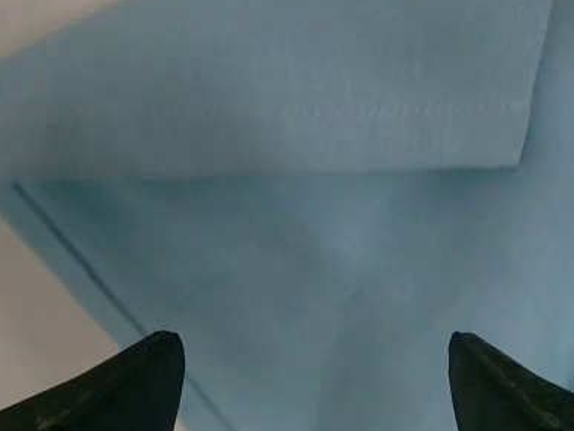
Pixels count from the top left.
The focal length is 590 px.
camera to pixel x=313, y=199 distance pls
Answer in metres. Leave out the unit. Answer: 0.200
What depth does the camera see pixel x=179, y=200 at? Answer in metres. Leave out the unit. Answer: 0.206
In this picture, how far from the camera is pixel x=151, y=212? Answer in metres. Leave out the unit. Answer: 0.208
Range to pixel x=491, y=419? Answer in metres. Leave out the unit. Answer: 0.102
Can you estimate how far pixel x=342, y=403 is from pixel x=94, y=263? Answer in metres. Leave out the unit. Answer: 0.102
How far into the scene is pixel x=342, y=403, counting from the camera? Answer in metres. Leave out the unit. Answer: 0.205
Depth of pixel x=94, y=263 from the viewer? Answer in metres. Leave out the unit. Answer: 0.214
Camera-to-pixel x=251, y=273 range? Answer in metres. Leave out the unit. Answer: 0.206
